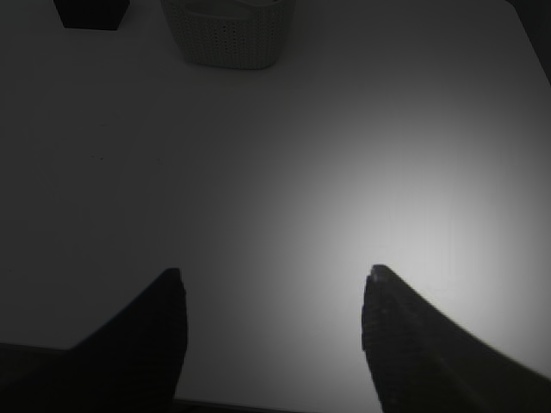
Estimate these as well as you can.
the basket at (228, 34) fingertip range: 40.7 centimetres
